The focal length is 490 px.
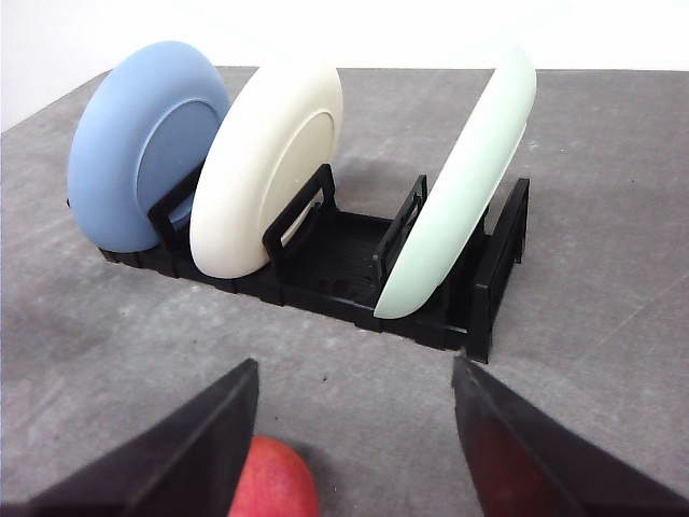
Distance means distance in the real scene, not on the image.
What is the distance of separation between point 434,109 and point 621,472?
608 millimetres

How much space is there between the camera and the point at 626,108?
55.9cm

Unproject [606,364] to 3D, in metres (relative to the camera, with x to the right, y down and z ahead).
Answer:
(0.172, 0.073, 0.333)

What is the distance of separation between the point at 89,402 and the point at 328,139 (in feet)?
0.943

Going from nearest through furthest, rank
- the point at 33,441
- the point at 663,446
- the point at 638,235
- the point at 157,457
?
the point at 157,457, the point at 663,446, the point at 33,441, the point at 638,235

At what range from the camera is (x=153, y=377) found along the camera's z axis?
39.1 centimetres

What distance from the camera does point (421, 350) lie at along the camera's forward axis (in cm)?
36.6

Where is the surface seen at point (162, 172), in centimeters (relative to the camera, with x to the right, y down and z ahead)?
(-17.0, -7.5, 43.3)

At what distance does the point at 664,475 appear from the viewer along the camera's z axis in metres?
0.276

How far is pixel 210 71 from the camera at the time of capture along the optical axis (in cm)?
44.9

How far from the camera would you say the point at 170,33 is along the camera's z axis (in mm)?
890

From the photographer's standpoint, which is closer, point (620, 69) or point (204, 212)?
point (204, 212)

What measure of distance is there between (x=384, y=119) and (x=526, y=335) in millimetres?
377

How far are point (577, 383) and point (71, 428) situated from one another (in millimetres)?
367

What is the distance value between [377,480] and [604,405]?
15.2cm

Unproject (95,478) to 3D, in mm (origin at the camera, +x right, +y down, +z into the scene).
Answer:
(-38, 33, 73)

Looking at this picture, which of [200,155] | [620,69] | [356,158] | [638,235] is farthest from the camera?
[620,69]

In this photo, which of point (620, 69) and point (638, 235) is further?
point (620, 69)

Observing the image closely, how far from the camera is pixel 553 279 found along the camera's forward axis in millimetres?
395

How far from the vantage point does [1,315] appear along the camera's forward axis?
0.481 m

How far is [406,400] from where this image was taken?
339 mm

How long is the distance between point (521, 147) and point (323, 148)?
0.807ft

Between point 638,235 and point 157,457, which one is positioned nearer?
point 157,457
